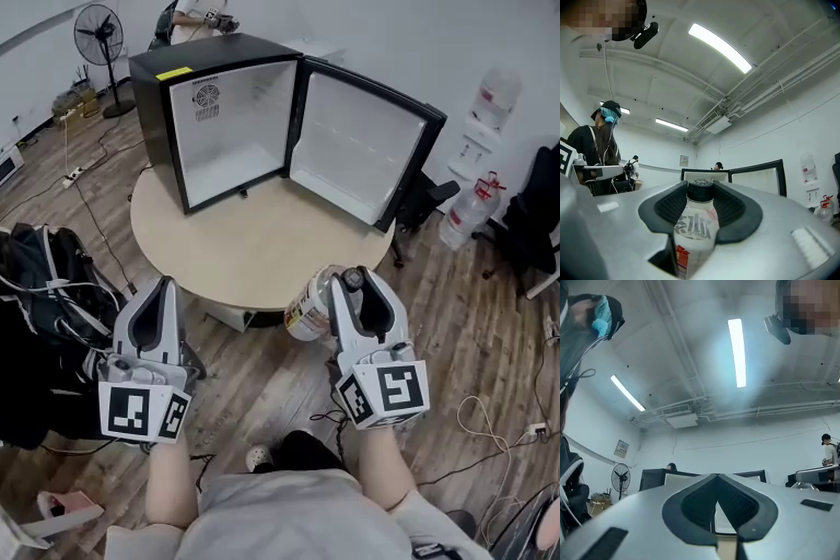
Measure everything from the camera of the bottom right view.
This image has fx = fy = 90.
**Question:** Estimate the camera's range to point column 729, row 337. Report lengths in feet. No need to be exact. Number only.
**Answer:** 6

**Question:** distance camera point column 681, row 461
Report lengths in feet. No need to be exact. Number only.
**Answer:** 9

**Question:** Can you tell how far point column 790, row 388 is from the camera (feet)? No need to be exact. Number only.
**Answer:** 7

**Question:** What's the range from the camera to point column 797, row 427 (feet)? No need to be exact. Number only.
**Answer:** 6

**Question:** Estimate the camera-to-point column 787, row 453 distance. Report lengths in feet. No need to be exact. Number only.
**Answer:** 6

